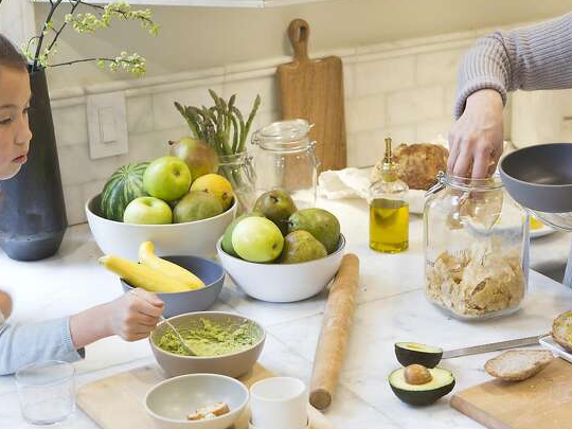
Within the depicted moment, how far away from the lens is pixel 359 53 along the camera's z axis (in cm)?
267

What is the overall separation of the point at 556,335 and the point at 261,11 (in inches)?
46.1

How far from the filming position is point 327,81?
8.62ft

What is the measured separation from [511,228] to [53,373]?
0.84 m

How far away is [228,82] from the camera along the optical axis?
8.29ft

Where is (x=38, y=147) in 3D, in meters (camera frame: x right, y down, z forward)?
(-0.48, -0.13, 2.10)

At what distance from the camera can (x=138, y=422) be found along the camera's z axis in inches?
60.9

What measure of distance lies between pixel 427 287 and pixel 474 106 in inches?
13.2

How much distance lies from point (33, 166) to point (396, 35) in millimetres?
1068

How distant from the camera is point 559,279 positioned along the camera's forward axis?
7.19 ft

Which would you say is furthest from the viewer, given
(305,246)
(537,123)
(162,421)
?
(537,123)

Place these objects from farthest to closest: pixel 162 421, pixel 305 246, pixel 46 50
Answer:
pixel 46 50, pixel 305 246, pixel 162 421

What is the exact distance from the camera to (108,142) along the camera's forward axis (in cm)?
244

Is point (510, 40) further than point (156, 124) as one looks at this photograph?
No

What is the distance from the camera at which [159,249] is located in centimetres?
208

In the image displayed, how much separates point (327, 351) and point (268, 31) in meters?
1.08

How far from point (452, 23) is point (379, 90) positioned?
282mm

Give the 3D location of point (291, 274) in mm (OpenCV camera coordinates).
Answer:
(11, 107, 1931)

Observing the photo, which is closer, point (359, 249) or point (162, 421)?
point (162, 421)

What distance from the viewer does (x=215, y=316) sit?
69.4 inches

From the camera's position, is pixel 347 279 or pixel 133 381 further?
pixel 347 279

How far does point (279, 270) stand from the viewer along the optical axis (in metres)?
1.92

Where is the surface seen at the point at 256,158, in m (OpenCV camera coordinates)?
(-0.07, -0.13, 2.48)
